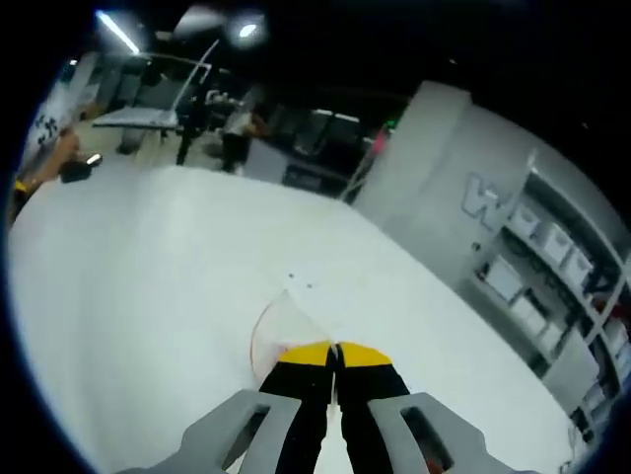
I'd like to know the distance between point column 388, row 257 and point column 230, row 188.
A. 143 mm B. 495 mm C. 266 mm
Answer:
B
Please tell me the depth of point column 491, row 267 as seen from the camera.
A. 2424 mm B. 1488 mm
Answer:
B
Depth reading at point column 388, row 257?
A. 173 mm B. 325 mm C. 612 mm
Answer:
C
